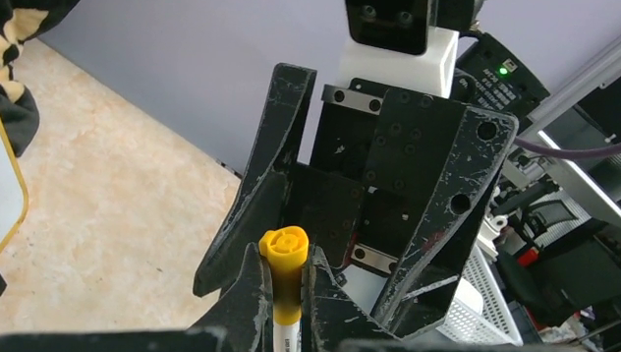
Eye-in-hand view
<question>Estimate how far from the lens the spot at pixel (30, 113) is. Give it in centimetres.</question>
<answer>51</answer>
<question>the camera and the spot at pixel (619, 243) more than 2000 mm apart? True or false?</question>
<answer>True</answer>
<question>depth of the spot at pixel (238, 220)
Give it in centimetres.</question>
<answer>19</answer>
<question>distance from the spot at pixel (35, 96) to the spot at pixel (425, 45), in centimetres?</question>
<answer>55</answer>
